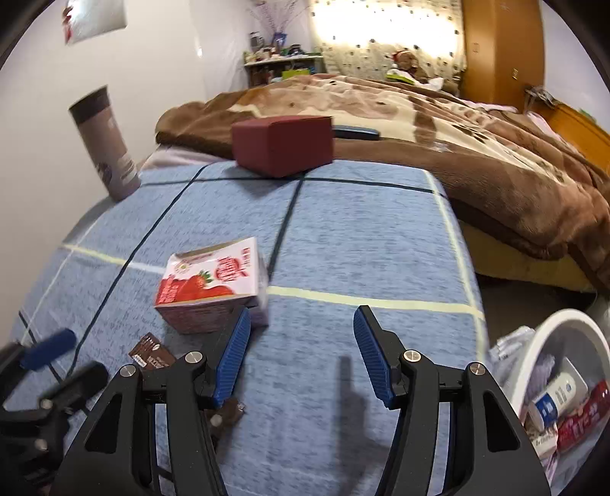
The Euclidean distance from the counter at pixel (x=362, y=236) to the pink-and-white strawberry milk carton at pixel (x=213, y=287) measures 126 millimeters.
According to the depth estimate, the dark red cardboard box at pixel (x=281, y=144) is 235 millimeters from the camera.
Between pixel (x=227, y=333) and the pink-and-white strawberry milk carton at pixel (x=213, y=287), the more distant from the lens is the pink-and-white strawberry milk carton at pixel (x=213, y=287).
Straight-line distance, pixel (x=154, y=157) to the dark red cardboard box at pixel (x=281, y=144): 475 millimeters.
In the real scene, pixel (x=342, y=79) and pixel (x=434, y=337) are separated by 1518 millimeters, point to point.
